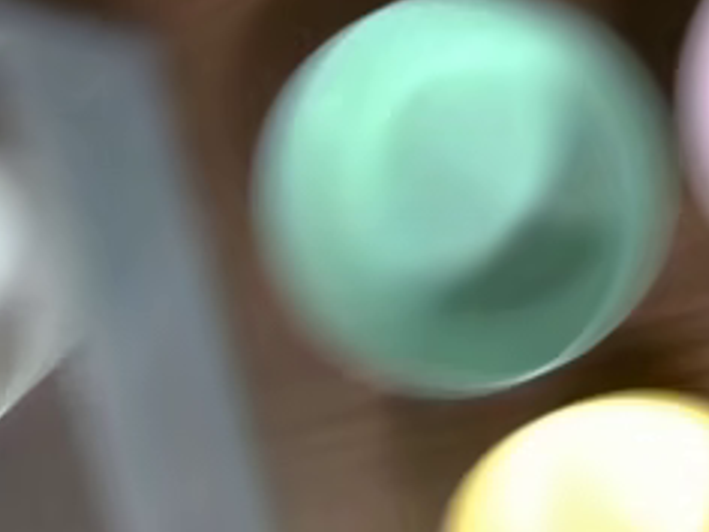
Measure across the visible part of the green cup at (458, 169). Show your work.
Physical span ≈ 12.9 cm
Endpoints: (389, 8), (545, 372)
Span in the image = √((545 − 389)² + (372 − 8)²) = 396 px
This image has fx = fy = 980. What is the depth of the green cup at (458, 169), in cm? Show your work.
Depth = focal length × physical span / span in the image = 980 × 12.9 / 396 = 31.9 cm
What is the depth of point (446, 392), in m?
0.356
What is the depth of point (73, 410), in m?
0.397
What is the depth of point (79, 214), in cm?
28.9
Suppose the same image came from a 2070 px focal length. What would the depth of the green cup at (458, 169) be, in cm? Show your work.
Depth = focal length × physical span / span in the image = 2070 × 12.9 / 396 = 67.4 cm
